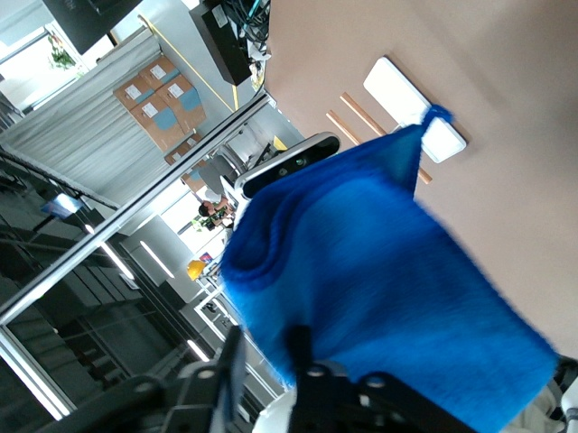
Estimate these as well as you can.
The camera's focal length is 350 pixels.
Lining the jaws up with the blue cloth seen at x=392, y=299 requires a translation of 58 millimeters to the right and 22 millimeters up.
